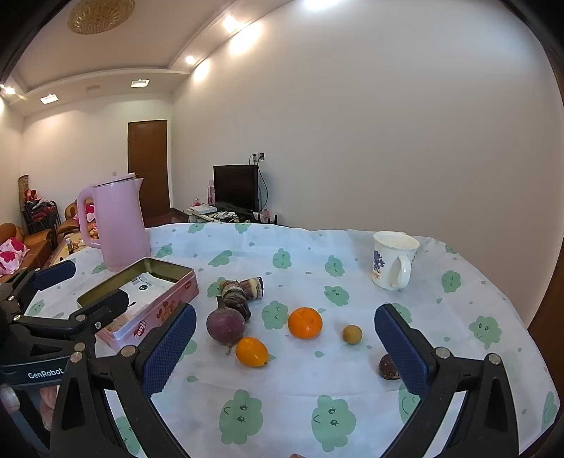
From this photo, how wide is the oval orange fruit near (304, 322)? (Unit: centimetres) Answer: 5cm
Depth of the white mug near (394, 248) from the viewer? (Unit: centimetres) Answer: 36cm
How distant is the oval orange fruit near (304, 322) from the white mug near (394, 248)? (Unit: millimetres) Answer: 215mm
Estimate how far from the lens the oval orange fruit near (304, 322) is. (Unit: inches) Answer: 11in
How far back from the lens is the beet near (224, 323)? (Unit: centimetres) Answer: 25cm
